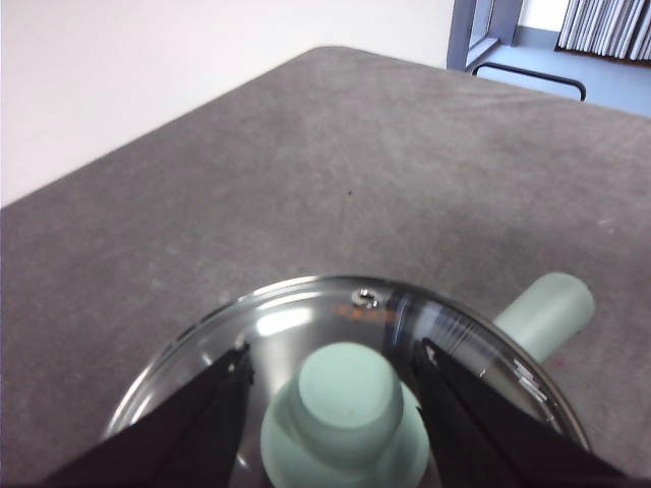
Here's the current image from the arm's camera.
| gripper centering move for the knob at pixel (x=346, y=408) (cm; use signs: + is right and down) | (0.2, 1.1) |
